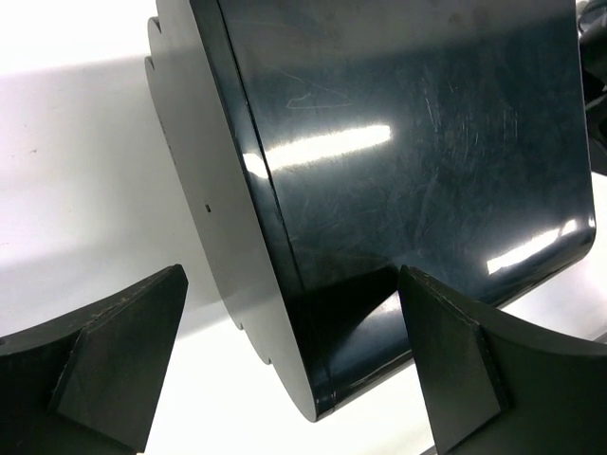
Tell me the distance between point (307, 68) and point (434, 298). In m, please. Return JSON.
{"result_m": 0.085}
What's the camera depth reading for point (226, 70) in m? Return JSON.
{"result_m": 0.117}
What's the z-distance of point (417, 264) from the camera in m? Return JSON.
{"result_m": 0.156}
